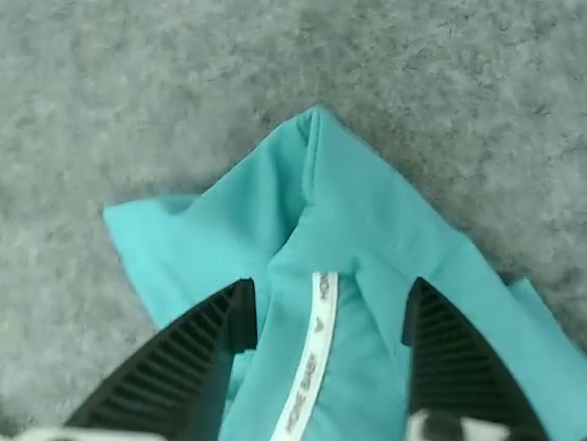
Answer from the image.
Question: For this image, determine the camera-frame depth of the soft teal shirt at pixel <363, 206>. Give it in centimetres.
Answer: ~17.7 centimetres

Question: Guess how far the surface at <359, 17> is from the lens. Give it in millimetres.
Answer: ~182 millimetres

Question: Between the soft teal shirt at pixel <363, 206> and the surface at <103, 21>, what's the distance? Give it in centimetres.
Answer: ~12.8 centimetres

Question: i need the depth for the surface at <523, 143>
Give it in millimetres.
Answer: ~182 millimetres

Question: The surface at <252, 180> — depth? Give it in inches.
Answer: ~7.0 inches

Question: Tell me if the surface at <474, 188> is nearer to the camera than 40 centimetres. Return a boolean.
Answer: True

